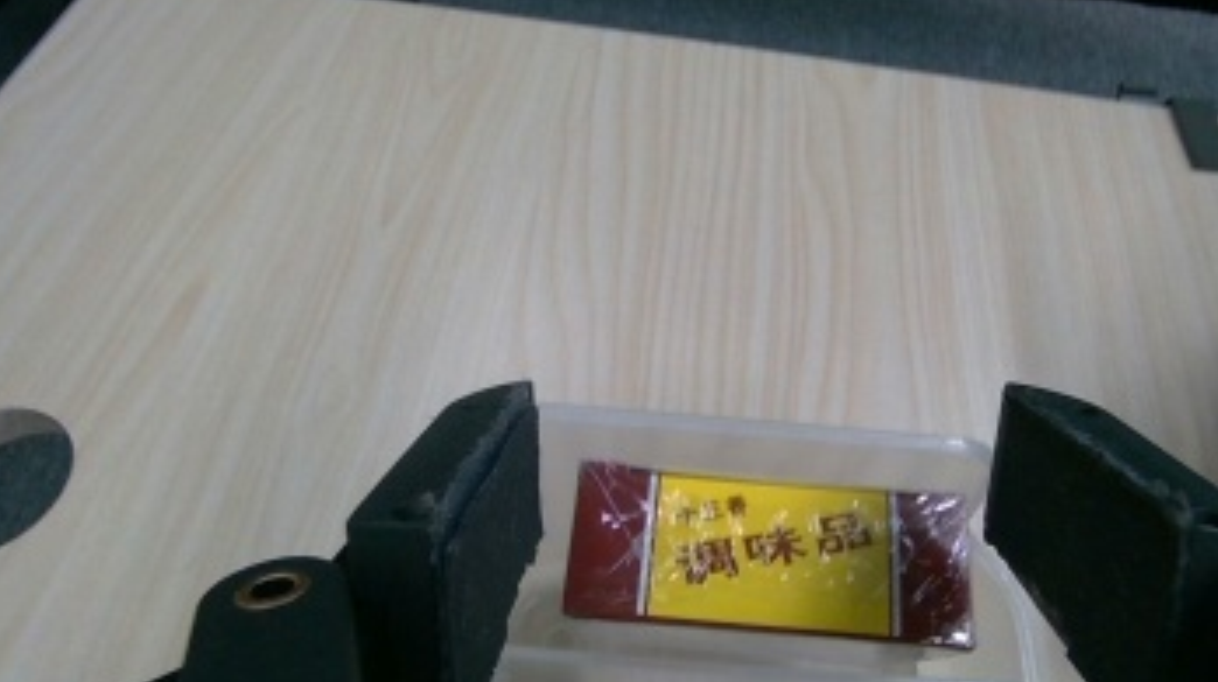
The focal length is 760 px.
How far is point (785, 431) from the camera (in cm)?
16.1
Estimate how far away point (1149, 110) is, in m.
0.360
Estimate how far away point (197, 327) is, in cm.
26.4
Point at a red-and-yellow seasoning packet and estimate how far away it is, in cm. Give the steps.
Location: (701, 550)
Edges: (572, 538), (967, 570)
Apparent size = sqrt((967 - 572)^2 + (570 - 538)^2) = 396 px
True size: about 4.9 cm
Depth = focal length * true size / apparent size = 760 * 4.9 / 396 = 9.4 cm
